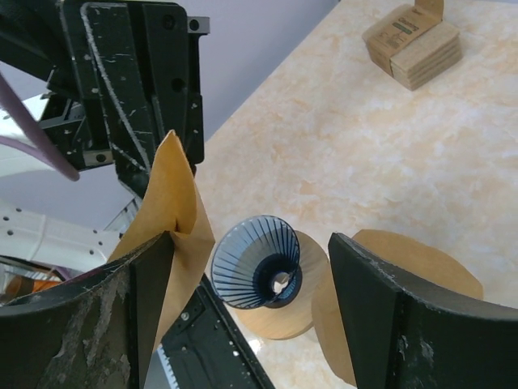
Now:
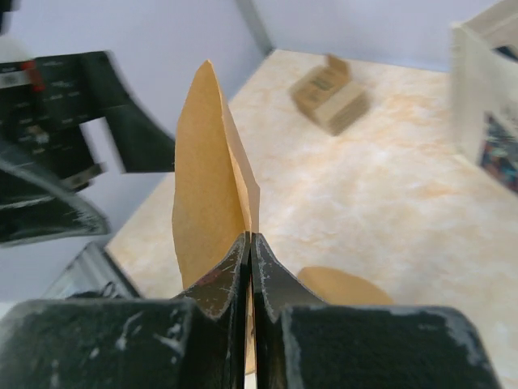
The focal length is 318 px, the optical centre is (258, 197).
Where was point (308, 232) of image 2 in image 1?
[368, 198]
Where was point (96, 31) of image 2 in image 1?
out of view
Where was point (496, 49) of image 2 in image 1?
out of view
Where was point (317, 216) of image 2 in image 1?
[381, 181]
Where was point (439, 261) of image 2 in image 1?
out of view
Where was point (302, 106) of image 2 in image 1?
[377, 54]
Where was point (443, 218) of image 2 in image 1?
out of view
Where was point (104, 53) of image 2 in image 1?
moved
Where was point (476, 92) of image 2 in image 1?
out of view
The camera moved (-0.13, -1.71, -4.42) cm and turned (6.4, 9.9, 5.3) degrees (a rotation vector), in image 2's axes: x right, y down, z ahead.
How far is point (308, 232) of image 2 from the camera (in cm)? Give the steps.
Match in image 1: (368, 198)
Lens distortion: small
With the camera's turn undone = (368, 198) rotated by (-6.4, -9.9, -5.3) degrees = (311, 226)
Parallax in y = 226 - 232 = -6 px, too small to triangulate
Estimated depth ≈ 56.1 cm
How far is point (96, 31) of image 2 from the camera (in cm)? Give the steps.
Match in image 1: out of view, so can't triangulate
Estimated depth ≈ 63.9 cm
